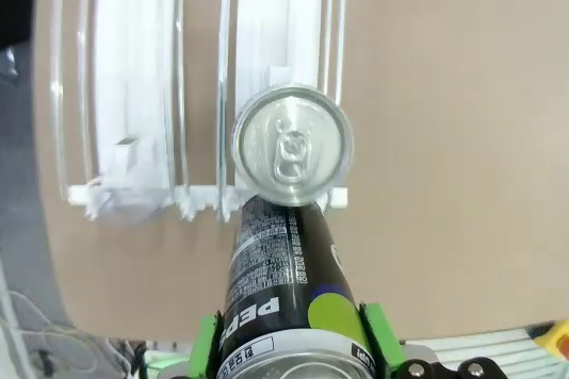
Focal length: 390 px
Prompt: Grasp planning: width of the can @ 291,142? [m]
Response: 0.056 m

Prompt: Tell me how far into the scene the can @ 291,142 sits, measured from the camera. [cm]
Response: 17.4 cm

